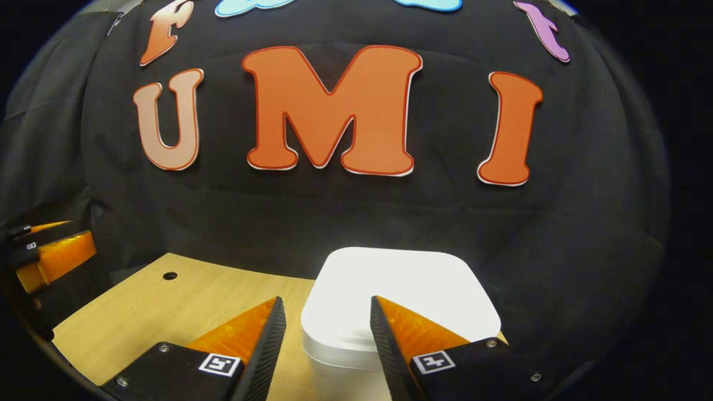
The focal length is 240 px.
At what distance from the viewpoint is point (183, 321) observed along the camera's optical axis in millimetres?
390

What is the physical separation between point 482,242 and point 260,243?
2.033 ft

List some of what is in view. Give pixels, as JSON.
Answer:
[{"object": "white garbage bin", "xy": [401, 289]}]

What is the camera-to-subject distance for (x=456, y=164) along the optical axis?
17.95 inches

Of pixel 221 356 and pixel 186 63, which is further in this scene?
pixel 186 63

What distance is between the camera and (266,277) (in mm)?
670

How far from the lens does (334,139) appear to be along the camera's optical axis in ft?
1.44

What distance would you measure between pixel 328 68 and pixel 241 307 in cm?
68.9

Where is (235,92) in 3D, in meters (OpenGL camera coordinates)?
(-0.249, 0.268, -0.391)

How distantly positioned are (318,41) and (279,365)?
0.74 m

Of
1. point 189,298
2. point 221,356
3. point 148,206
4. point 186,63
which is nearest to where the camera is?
point 221,356

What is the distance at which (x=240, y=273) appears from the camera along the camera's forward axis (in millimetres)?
669

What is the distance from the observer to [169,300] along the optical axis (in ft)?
1.49

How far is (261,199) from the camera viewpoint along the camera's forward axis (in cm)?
52.7

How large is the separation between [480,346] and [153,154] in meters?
0.79

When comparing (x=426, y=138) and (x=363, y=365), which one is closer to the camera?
(x=363, y=365)

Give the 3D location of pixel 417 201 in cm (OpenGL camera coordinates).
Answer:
(13.6, -0.2, -50.3)

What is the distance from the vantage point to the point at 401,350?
0.276ft
